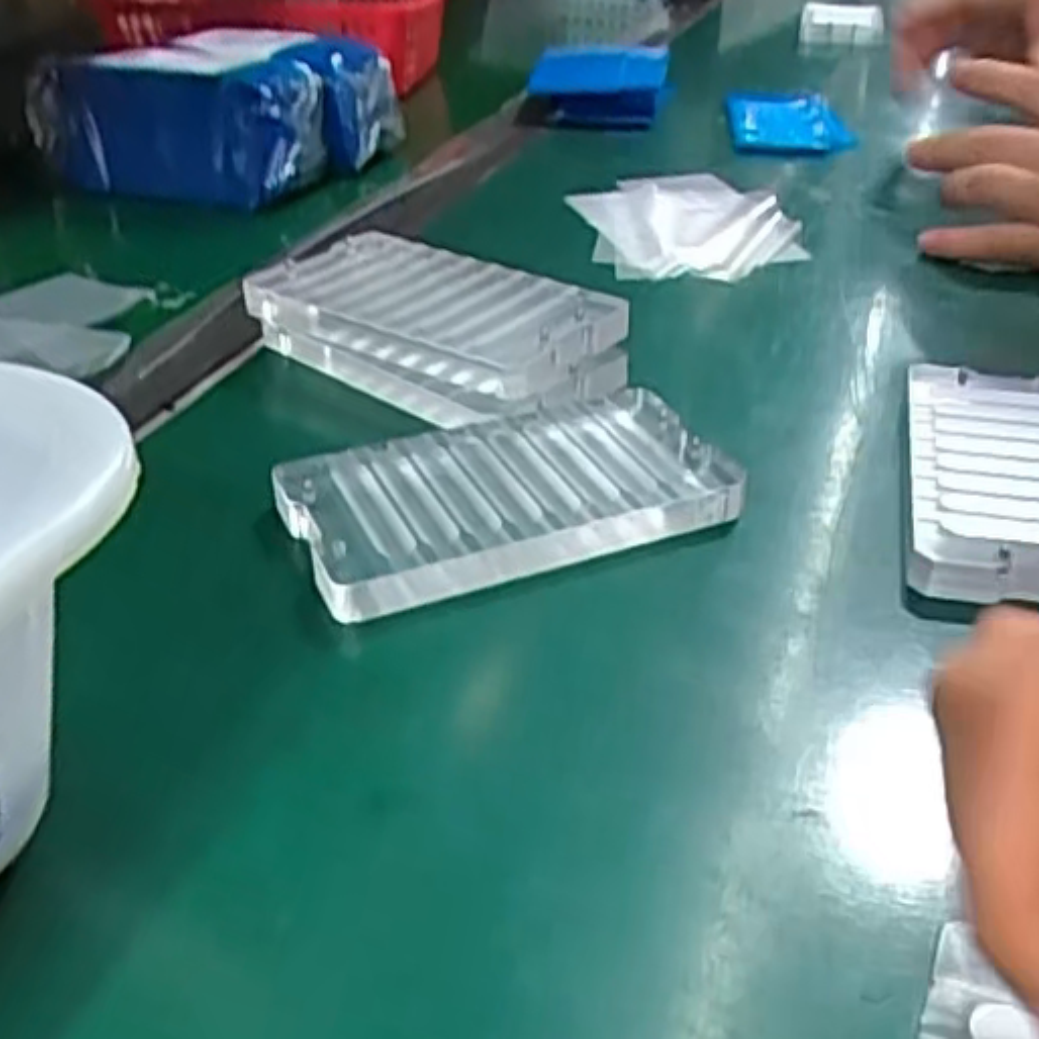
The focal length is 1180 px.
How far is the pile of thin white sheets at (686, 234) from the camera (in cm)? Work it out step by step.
Endpoints: (597, 240), (801, 224)
Physical size ~ 9.6 cm
Size in pixels = sqrt((801 - 597)**2 + (240 - 224)**2) = 205 px
Depth = focal length * physical size / size in pixels = 1180 * 9.6 / 205 = 55.3 cm
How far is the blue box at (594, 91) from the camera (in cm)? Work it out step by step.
Endpoints: (526, 85), (664, 88)
Physical size ~ 8.9 cm
Size in pixels = sqrt((664 - 526)**2 + (88 - 85)**2) = 138 px
Depth = focal length * physical size / size in pixels = 1180 * 8.9 / 138 = 76.1 cm
